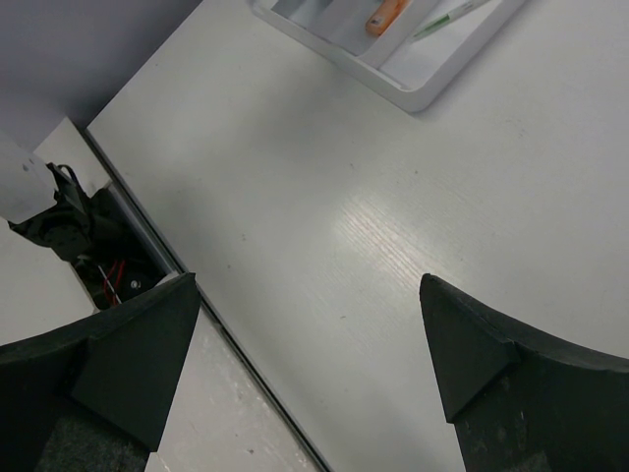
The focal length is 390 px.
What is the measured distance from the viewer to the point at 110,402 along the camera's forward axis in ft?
0.29

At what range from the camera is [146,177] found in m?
0.57

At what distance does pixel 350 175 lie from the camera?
45.7 cm

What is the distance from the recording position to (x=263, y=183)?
0.49 metres

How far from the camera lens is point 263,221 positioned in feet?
1.57

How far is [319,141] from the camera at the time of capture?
48.5 cm

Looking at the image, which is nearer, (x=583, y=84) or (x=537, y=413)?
(x=537, y=413)

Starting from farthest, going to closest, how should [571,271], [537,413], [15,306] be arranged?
[15,306], [571,271], [537,413]

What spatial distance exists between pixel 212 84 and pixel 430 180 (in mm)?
366

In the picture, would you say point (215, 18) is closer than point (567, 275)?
No

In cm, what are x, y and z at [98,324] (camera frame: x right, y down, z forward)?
(-5.4, 2.2, 9.3)

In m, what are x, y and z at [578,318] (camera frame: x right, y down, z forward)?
(0.227, 0.075, 0.339)

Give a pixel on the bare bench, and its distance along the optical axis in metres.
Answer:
(324, 216), 0.453 metres

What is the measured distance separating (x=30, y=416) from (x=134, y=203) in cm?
55.7

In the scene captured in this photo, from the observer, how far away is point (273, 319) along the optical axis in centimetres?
43.8

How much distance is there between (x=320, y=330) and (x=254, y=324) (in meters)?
0.08

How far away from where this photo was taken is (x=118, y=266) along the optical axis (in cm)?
52.0

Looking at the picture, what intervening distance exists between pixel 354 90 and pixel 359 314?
0.28m
